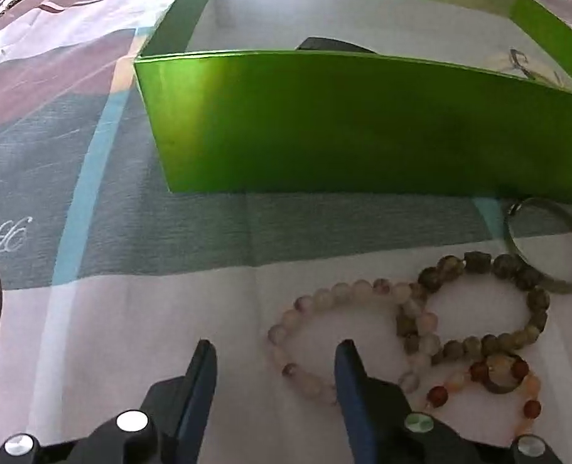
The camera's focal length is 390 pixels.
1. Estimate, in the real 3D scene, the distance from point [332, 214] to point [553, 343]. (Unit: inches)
4.7 inches.
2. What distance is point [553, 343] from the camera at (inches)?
5.4 inches.
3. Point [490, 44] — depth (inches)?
11.3 inches.
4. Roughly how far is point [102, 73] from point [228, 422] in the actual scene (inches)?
10.5 inches.
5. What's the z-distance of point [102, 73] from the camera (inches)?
10.2 inches.
